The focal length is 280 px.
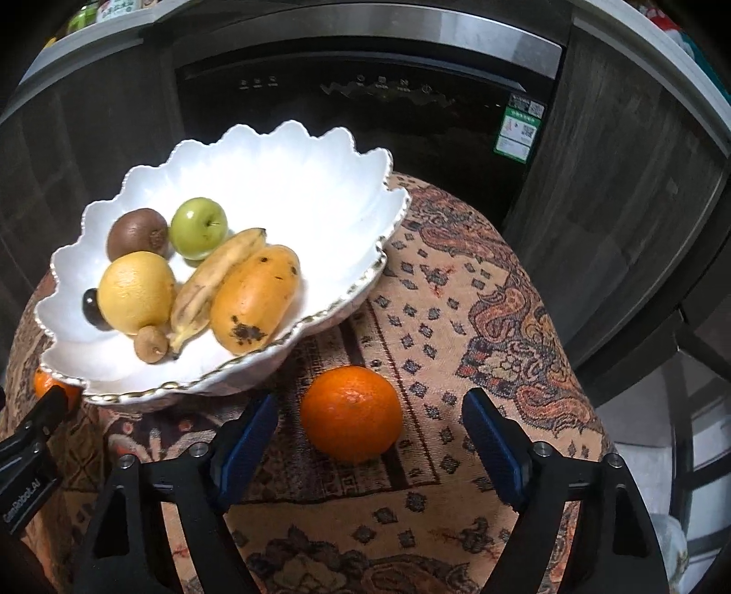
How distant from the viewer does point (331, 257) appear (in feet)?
0.61

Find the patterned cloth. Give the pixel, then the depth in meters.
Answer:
(480, 283), 0.205 meters

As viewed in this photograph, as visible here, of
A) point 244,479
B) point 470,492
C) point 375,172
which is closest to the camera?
point 244,479

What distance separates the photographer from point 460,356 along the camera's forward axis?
16.8 cm

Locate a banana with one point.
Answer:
[215, 283]

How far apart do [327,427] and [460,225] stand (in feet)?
0.71

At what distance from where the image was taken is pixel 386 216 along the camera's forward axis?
153 mm

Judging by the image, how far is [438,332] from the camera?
17.8 centimetres

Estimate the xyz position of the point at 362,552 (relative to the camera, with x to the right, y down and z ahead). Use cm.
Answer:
(-0.4, 11.3, 9.9)

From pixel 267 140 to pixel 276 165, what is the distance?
0.114 ft

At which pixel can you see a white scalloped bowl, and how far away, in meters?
(293, 183), 0.233 meters

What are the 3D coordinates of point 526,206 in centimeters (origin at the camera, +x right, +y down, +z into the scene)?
(21.9, -15.1, 32.9)

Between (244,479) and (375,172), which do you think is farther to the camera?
(375,172)

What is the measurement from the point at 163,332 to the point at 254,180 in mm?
177

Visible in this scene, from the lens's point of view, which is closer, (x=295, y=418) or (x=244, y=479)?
(x=244, y=479)

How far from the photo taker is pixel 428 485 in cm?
12.1

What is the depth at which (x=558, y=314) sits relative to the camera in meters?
0.46

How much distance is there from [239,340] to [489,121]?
13.69 inches

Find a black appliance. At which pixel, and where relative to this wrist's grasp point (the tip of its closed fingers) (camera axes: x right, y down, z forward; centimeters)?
(366, 101), offset (-0.5, -31.1, 15.9)

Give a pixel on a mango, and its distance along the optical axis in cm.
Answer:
(254, 304), 12.6 cm

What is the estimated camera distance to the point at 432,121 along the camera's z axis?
0.29 meters

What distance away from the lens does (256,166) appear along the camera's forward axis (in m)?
0.24
